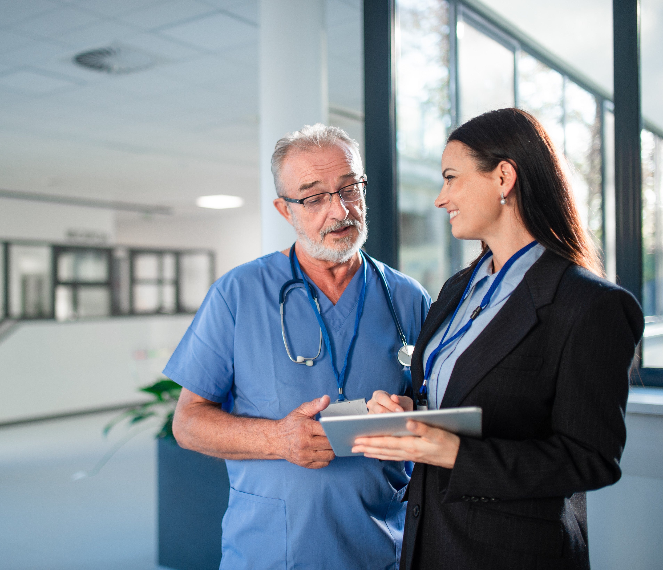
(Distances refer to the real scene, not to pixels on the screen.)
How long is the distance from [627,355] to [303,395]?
724 millimetres

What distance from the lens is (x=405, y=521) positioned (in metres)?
1.26

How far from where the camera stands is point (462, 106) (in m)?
3.63

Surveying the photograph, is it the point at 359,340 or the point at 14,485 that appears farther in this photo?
the point at 14,485

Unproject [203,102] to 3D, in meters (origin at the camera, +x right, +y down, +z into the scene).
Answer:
(-1.01, -1.44, 4.60)

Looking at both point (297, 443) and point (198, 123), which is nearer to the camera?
point (297, 443)

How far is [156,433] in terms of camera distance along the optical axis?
3.29m

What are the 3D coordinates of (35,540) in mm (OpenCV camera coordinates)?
(-1750, 1510, 3473)

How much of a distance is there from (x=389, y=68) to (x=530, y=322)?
63.7 inches

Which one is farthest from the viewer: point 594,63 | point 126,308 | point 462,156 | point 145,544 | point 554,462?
point 126,308

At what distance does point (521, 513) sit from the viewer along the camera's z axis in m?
1.05

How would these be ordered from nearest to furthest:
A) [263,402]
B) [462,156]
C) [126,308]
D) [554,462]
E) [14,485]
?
[554,462]
[462,156]
[263,402]
[14,485]
[126,308]

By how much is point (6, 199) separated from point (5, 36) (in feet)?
15.4

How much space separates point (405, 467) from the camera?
60.6 inches

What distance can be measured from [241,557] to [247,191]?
748 centimetres

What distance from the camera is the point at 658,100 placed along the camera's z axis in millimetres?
2180

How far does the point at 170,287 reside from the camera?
9.78 metres

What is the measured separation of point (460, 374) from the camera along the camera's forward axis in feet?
3.70

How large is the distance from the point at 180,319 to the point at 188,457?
6814 mm

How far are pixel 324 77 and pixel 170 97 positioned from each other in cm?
237

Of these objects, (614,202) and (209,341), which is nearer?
(209,341)

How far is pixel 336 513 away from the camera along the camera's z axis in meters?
1.37

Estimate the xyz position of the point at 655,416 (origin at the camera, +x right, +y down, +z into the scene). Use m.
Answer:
(0.97, 0.39, 1.75)
